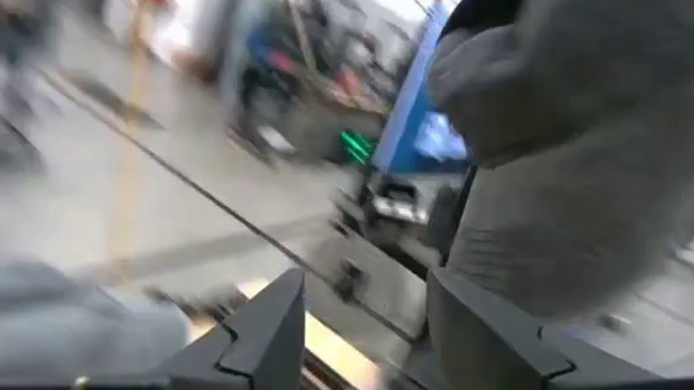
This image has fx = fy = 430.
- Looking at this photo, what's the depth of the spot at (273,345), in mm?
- 69 millimeters
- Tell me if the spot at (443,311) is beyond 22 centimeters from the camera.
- no
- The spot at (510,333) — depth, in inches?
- 2.8 inches
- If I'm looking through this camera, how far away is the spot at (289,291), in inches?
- 3.5 inches
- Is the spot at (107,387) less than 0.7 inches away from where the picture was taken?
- no
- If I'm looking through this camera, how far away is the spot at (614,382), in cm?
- 5.2 centimeters
